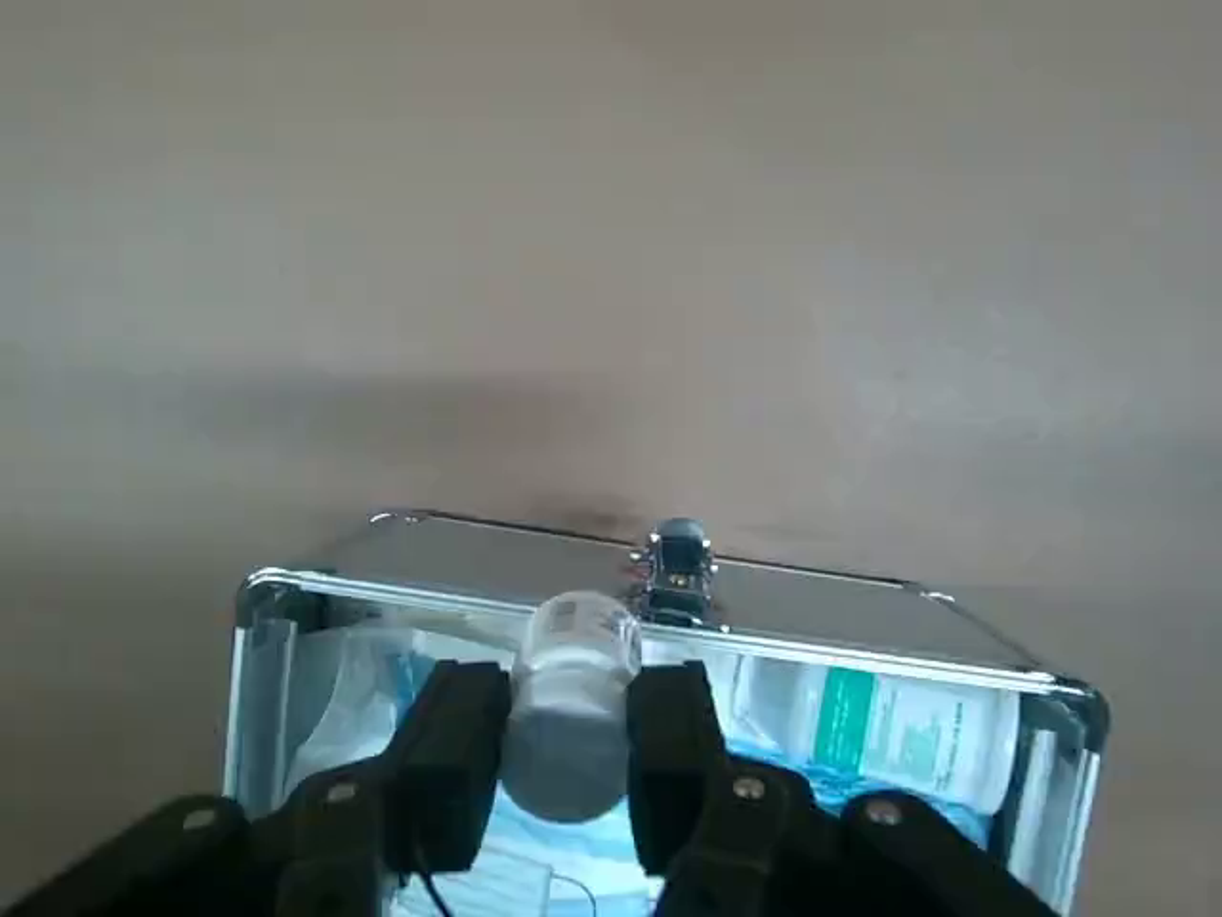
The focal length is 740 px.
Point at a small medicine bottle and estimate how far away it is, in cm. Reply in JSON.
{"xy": [573, 692], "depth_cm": 12.9}
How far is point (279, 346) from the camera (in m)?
0.327
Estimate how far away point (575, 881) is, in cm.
22.4
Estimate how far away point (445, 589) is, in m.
0.219
